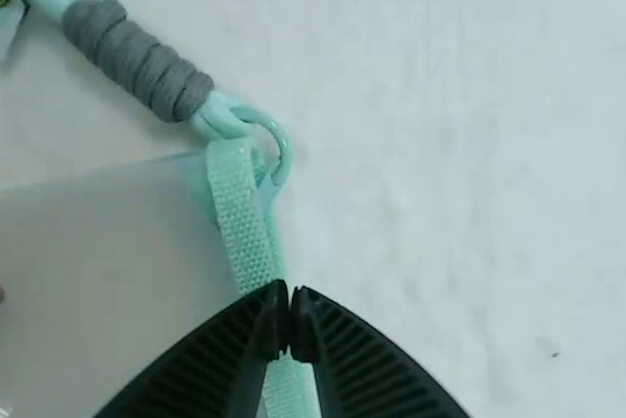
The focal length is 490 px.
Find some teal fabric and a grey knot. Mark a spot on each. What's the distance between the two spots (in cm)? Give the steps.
Teal fabric: at (237, 168), depth ≈ 13.1 cm
Grey knot: at (130, 57), depth ≈ 13.2 cm
Gap across the image ≈ 4.1 cm
Depth gap = 13.2 - 13.1 = 0.1 cm
Distance = sqrt(gap across the image^2 + depth gap^2) = sqrt(4.1^2 + 0.1^2) = 4.1 cm
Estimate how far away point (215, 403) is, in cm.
9.1
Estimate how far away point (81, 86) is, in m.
0.141
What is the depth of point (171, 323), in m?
0.151
